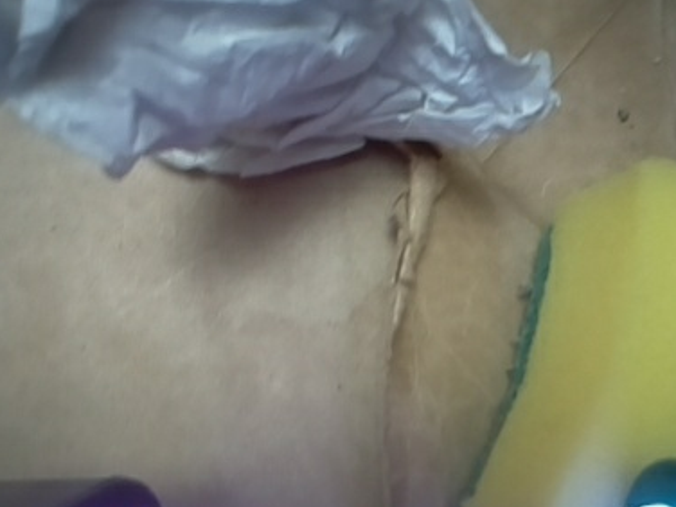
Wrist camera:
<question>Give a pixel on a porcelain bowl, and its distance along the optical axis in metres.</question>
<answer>Can't see any porcelain bowl.</answer>
<question>I need to know which of the point at column 511, row 211 and the white crumpled paper wad at pixel column 250, row 15 is farther from the camera.</question>
<answer>point at column 511, row 211</answer>
<question>Depth reading at the point at column 500, row 373 in metres? Number only.</question>
<answer>0.090</answer>
<question>camera to the point at column 265, row 333 distance pls
In metres, please. Number only.</question>
<answer>0.088</answer>
<question>Is it more than 0.04 meters from the camera to the green sponge? (Y/N)</question>
<answer>Y.</answer>
